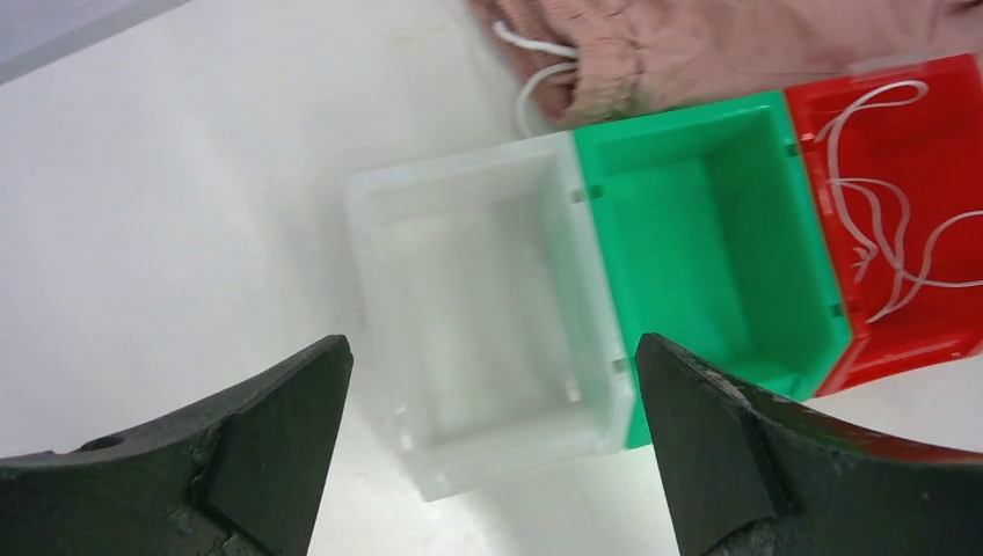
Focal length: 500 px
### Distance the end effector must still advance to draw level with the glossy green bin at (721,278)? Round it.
About 13 cm along the axis.

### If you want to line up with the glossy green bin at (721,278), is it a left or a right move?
Pretty sure it's right.

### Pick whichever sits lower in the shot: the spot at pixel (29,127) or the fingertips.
The fingertips are lower in the shot.

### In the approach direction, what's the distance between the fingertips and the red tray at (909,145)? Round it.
19 cm ahead.

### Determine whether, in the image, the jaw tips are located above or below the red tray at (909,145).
The jaw tips appear below the red tray at (909,145) in the image.

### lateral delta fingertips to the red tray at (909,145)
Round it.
From here, 27 cm to the right.

